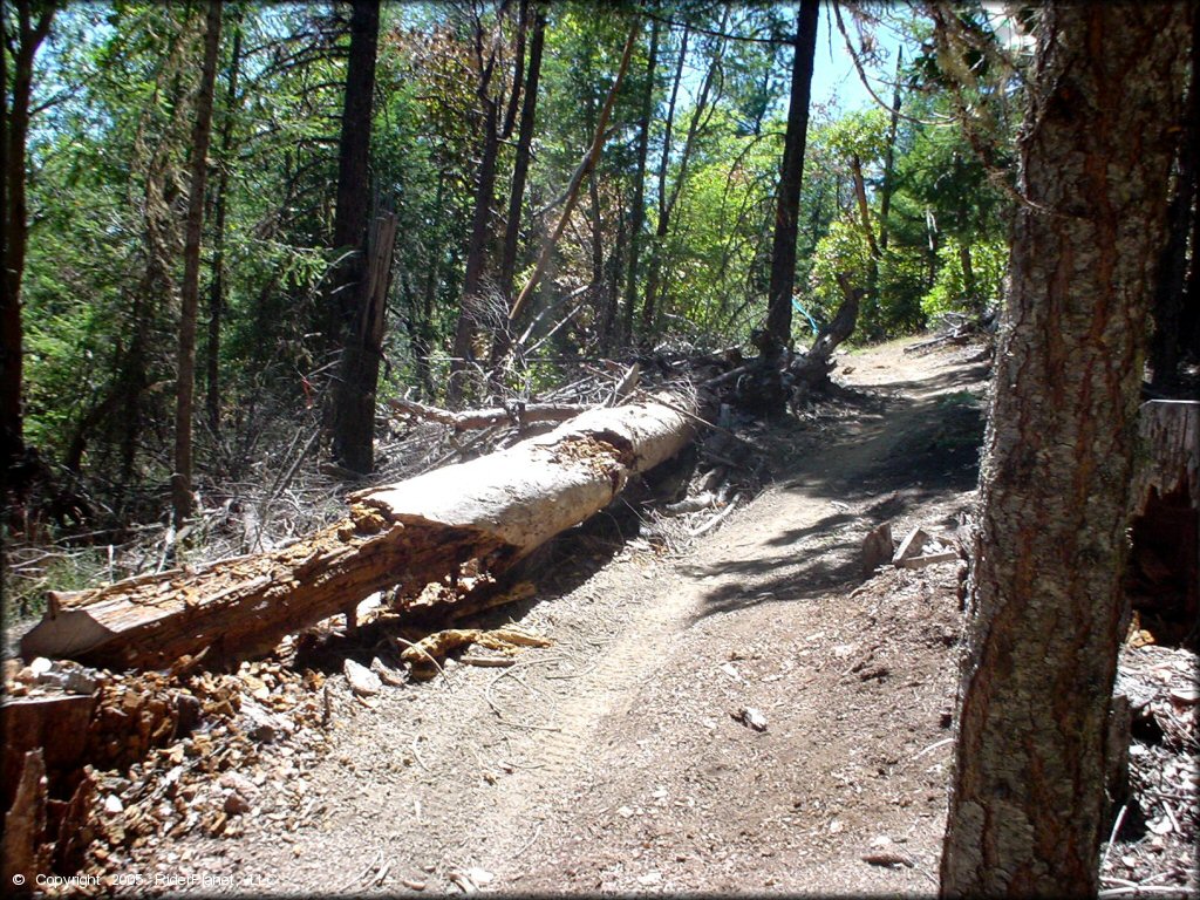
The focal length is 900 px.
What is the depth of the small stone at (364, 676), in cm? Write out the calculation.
Opposite edges: (343, 670), (380, 690)
Real size ~ 25.2 cm
Size in pixels = sqrt((380 - 343)**2 + (690 - 670)**2) = 42 px
Depth = focal length * real size / size in pixels = 900 * 25.2 / 42 = 540.0 cm
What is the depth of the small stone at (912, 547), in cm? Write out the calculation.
Opposite edges: (925, 531), (894, 566)
Real size ~ 32.0 cm
Size in pixels = sqrt((925 - 894)**2 + (566 - 531)**2) = 47 px
Depth = focal length * real size / size in pixels = 900 * 32.0 / 47 = 612.8 cm
